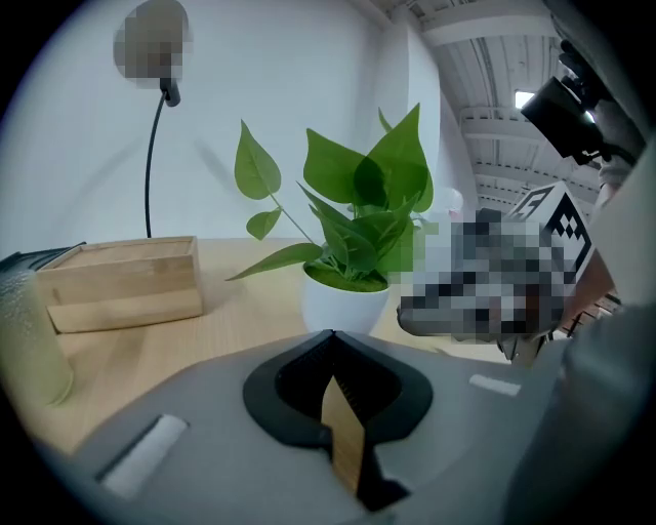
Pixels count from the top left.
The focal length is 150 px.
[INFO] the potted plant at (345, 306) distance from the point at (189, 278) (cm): 17.3
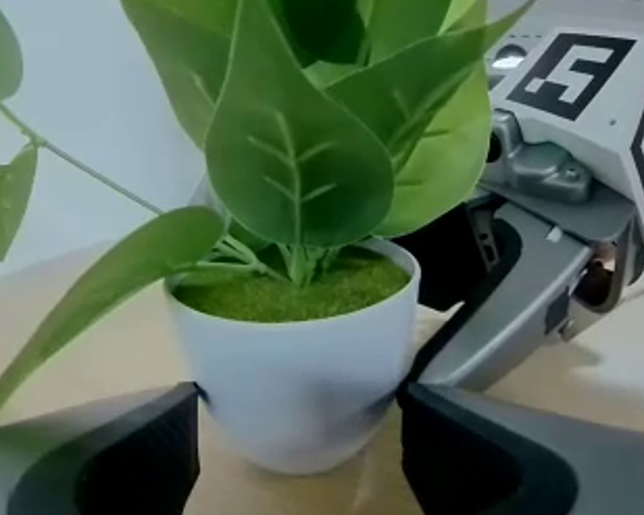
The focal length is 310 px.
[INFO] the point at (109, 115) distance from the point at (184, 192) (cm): 25.0
